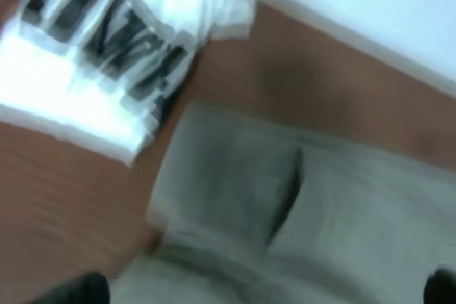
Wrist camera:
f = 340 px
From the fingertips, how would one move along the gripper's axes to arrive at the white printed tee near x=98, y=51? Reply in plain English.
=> To get to the white printed tee near x=98, y=51: 15 centimetres to the left, 3 centimetres up and 24 centimetres forward.
